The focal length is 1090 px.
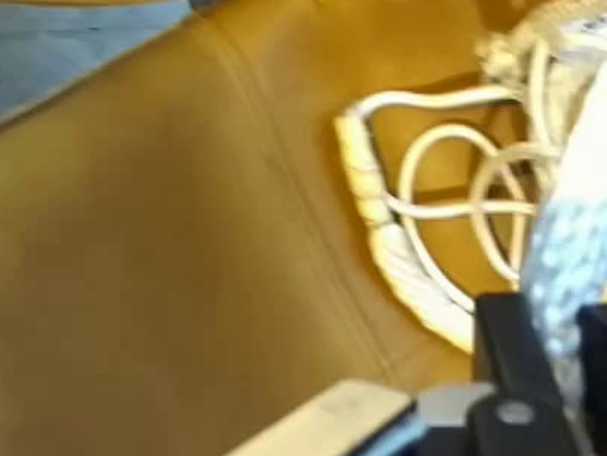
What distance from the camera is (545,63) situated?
1.698 feet

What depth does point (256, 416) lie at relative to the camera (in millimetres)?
481

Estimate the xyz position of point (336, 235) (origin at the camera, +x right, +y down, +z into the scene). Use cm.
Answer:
(1.7, 0.4, 55.3)

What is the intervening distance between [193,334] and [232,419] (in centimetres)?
4.0

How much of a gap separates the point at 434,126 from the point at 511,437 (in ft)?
1.43

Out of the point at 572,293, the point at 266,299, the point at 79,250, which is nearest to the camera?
the point at 572,293

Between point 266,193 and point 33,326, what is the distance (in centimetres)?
16.8

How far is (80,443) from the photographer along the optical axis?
1.295ft

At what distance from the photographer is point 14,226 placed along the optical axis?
0.40 m

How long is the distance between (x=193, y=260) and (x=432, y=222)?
0.444ft

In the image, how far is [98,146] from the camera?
45.2 centimetres

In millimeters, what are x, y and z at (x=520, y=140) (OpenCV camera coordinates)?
(107, -43, 532)

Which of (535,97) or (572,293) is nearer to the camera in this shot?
(572,293)

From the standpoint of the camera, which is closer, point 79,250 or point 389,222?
point 79,250

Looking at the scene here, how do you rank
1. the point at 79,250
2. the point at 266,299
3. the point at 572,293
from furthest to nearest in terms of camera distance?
the point at 266,299 → the point at 79,250 → the point at 572,293

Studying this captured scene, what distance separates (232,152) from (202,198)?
0.112ft

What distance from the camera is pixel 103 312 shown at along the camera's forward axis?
1.393ft

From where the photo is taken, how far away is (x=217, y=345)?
475mm

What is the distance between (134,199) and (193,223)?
0.118ft

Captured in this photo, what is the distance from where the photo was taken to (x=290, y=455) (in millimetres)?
118

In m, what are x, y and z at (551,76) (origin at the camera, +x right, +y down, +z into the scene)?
(0.120, -0.073, 0.520)

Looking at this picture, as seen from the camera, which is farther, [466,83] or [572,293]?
[466,83]

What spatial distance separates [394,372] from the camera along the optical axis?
1.846ft
